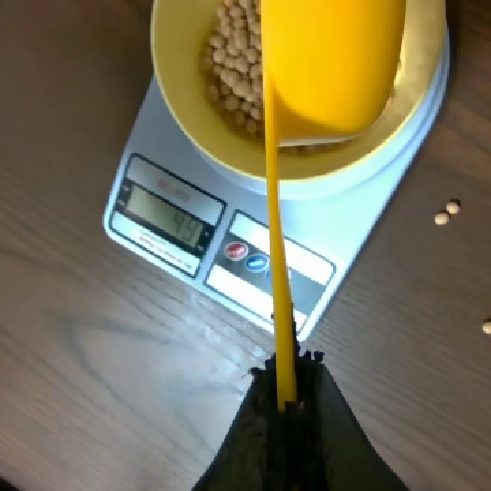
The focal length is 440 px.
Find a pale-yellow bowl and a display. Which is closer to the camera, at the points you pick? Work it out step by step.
Pale-yellow bowl: at (424, 33), depth: about 16.9 cm
Display: at (145, 205), depth: about 27.5 cm
Compare the depths: 16.9 < 27.5
Closer: pale-yellow bowl
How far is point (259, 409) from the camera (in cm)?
7.4
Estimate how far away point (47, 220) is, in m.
0.314
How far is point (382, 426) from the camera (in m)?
0.287
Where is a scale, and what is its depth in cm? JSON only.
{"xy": [184, 216], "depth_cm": 27.0}
